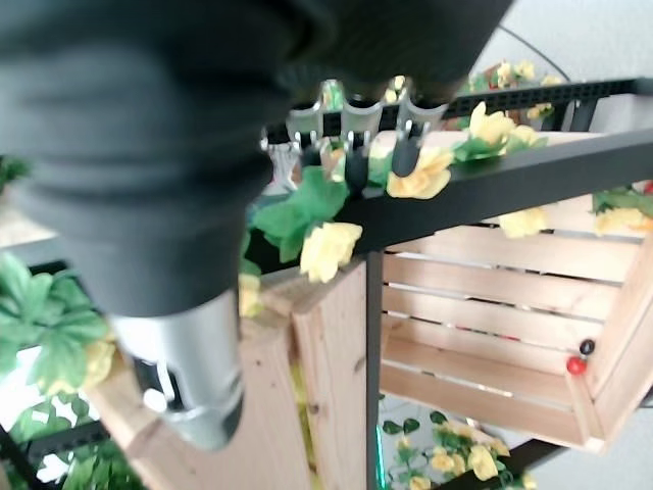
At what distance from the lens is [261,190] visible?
0.065 metres

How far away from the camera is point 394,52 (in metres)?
0.073

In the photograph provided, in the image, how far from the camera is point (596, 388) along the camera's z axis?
52.5 cm

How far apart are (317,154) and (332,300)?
8.2cm

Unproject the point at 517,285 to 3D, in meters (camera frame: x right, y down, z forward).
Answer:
(0.360, 0.043, 0.563)

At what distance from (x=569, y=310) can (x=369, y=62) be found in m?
0.650

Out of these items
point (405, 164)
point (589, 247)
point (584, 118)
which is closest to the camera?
point (405, 164)

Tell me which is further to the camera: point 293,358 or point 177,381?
point 293,358

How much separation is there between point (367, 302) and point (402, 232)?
5.7cm

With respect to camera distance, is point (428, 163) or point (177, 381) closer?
point (177, 381)

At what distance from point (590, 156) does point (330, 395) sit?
224 millimetres

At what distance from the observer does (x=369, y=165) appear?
186mm

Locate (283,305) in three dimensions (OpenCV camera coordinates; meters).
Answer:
(-0.015, 0.024, 0.172)

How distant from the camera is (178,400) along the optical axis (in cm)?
8.1

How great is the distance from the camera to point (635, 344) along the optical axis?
44.7 centimetres

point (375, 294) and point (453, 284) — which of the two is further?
point (453, 284)

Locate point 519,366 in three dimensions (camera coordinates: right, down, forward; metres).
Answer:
(0.407, 0.207, 0.630)

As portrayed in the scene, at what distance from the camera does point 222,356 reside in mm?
81

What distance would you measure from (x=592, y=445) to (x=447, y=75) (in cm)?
65.3

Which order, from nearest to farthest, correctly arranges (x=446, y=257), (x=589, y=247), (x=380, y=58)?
1. (x=380, y=58)
2. (x=589, y=247)
3. (x=446, y=257)

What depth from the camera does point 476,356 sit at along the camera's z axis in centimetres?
66.1

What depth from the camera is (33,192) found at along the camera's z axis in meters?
0.054
